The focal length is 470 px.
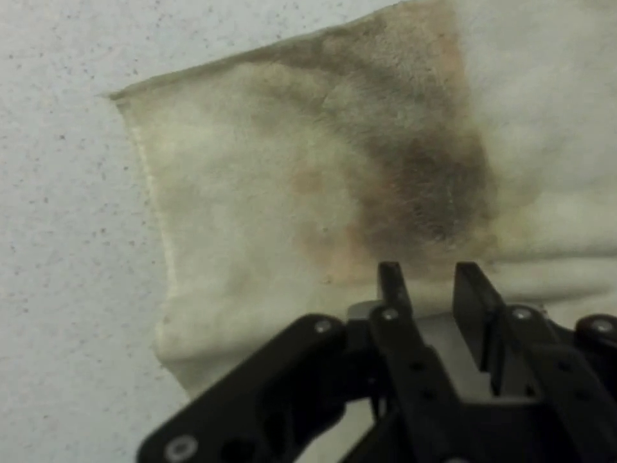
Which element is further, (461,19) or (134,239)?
(134,239)

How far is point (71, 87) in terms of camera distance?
247mm

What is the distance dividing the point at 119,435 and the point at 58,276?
0.09 meters

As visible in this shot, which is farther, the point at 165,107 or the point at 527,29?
the point at 165,107

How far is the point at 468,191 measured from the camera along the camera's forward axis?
204 millimetres

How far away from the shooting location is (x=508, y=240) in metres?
0.20

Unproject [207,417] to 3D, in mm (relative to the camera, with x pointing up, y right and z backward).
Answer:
(-35, -19, -91)

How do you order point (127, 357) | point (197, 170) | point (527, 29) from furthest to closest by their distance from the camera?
point (127, 357) > point (197, 170) > point (527, 29)

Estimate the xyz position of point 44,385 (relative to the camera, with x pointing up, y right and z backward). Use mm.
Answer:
(-86, -147, -272)

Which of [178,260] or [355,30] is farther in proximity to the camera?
[178,260]

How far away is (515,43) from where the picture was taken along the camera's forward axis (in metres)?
0.19

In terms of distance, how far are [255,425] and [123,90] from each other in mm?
199

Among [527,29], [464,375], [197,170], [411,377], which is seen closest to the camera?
[411,377]

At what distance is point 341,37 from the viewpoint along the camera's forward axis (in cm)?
21.0

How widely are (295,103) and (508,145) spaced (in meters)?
0.10

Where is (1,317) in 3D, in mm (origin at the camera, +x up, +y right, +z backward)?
(-48, -170, -274)

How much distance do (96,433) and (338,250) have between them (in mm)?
173

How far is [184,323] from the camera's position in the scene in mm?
246

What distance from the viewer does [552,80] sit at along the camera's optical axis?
0.627 ft

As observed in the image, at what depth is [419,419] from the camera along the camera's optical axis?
0.08 meters

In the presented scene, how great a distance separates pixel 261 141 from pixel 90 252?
4.36 inches

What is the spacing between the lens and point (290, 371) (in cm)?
10.3
